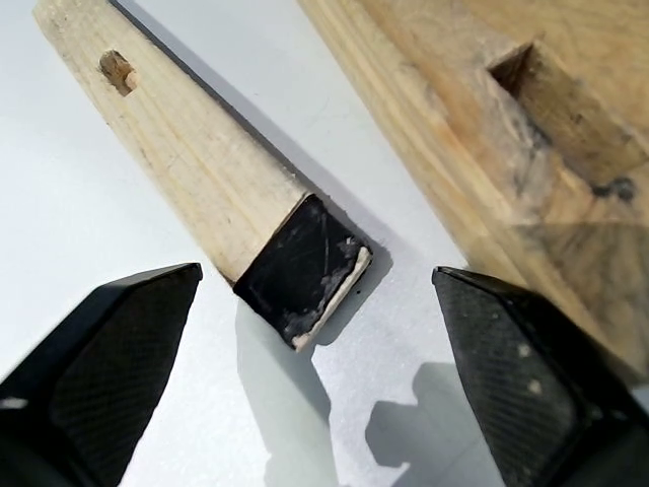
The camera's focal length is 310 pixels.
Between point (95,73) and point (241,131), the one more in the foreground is point (241,131).
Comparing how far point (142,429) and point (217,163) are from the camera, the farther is point (217,163).
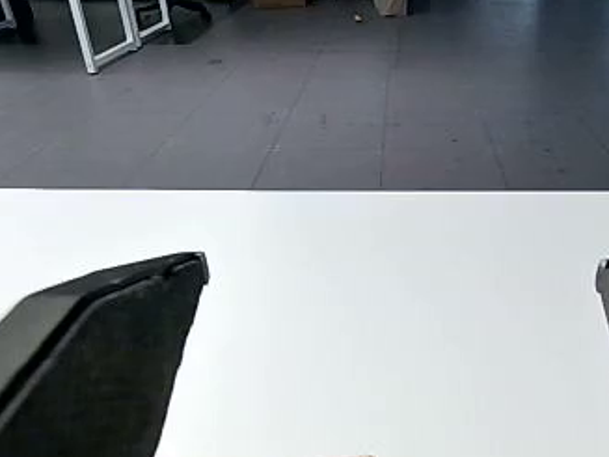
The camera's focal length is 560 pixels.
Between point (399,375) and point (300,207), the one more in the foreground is point (399,375).
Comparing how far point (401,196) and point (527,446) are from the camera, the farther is point (401,196).
